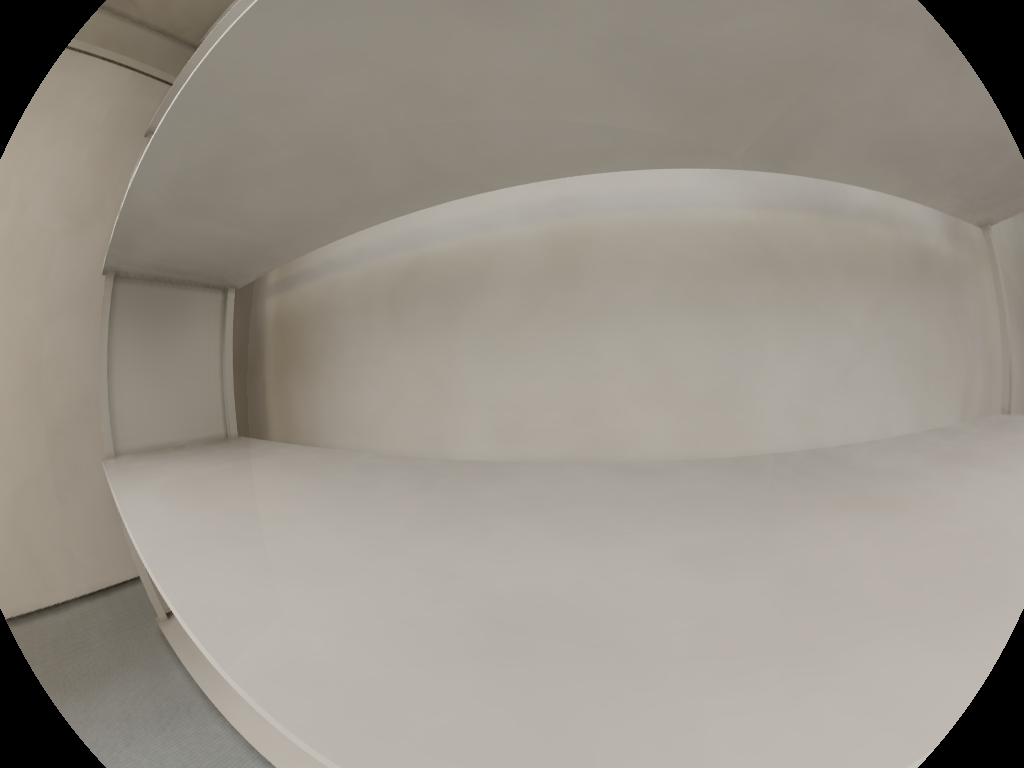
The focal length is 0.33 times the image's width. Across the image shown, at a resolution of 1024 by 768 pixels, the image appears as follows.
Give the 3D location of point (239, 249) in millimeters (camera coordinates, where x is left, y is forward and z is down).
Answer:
(702, 619, -347)

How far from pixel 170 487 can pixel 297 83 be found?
0.651 metres

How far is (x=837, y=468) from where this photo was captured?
12.50 inches

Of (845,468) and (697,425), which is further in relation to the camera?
(697,425)

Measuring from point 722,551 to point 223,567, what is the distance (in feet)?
1.455

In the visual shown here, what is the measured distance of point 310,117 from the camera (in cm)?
29.6

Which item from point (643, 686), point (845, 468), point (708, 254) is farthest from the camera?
point (708, 254)

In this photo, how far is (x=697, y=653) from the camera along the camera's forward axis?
0.124 metres

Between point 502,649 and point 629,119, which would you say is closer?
point 502,649

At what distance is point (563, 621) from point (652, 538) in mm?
137

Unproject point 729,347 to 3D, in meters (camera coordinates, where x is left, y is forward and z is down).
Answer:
(-0.477, 0.630, -0.080)

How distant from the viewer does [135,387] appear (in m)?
0.542

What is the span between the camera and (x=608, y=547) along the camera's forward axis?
0.881 ft

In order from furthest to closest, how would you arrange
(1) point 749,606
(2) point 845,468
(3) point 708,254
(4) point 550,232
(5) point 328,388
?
(5) point 328,388 > (4) point 550,232 > (3) point 708,254 > (2) point 845,468 > (1) point 749,606

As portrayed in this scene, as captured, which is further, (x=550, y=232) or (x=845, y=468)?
(x=550, y=232)

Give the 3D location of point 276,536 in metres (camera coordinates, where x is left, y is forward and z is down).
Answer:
(0.254, 0.275, 0.164)

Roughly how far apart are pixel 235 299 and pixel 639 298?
1683mm

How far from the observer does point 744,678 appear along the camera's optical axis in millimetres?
94

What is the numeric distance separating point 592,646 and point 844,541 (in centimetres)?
24.6

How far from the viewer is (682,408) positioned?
669 mm

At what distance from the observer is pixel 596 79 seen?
0.952 ft

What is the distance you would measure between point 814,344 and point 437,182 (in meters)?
0.889

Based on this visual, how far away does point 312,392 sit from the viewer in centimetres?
100.2
